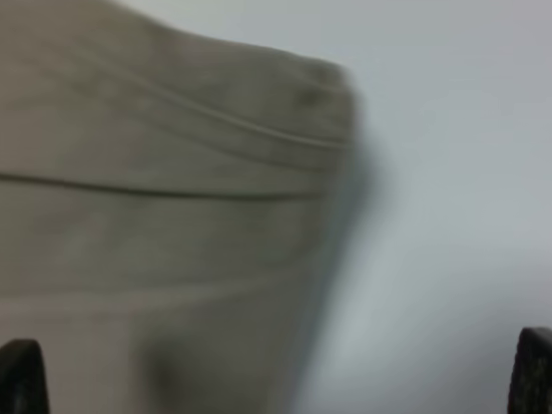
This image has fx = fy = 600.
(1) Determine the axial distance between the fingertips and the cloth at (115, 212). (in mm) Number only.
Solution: 122
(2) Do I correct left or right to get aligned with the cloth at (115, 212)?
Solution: left
